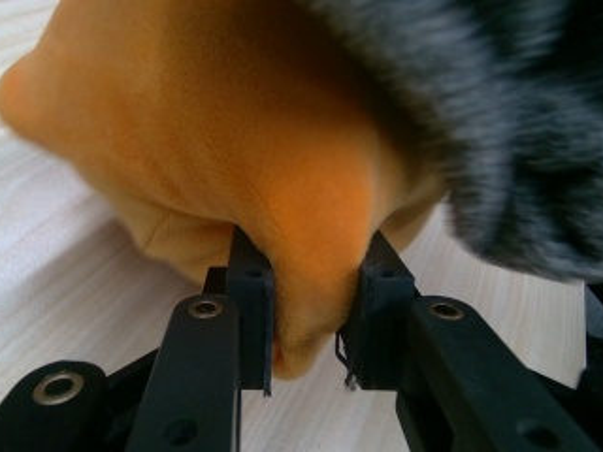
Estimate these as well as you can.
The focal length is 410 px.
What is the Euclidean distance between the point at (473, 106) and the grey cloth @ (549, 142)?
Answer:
1.9 centimetres
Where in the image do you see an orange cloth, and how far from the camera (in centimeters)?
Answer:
(245, 142), 7.5 centimetres
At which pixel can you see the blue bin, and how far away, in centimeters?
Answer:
The camera can't see the blue bin from here.
